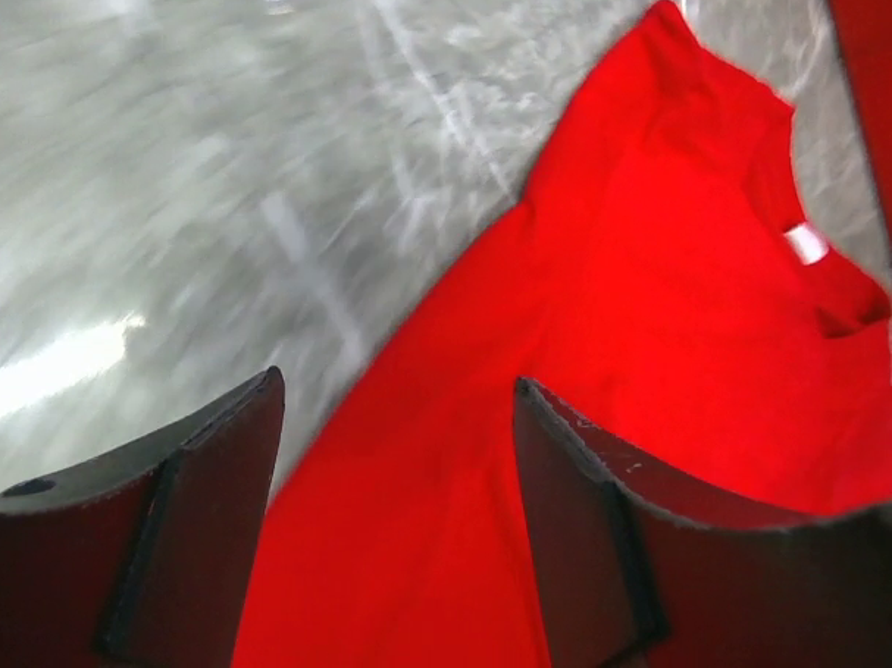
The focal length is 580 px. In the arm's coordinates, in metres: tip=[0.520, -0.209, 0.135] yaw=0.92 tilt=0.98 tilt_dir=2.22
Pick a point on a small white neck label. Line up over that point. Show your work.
Small white neck label: pixel (804, 242)
Where the gripper would land: (309, 369)
Offset right in the picture ≈ 0.305 m
Offset up in the picture ≈ 0.078 m
Picture right, in the arm's axes = (cos(yaw), sin(yaw)) = (cos(0.92), sin(0.92)) = (0.606, 0.796)
Picture up, in the arm's axes = (-sin(yaw), cos(yaw)) = (-0.796, 0.606)
Move = offset right × picture right + offset up × picture up = 0.305 × (0.606, 0.796) + 0.078 × (-0.796, 0.606) = (0.123, 0.290) m
Target = tip + move = (0.520, -0.209) + (0.123, 0.290) = (0.643, 0.081) m
Length of the move = √(0.123² + 0.290²) = 0.315 m
Lined up before the move (within 0.02 m)? 0.315 ≥ 0.02, so no
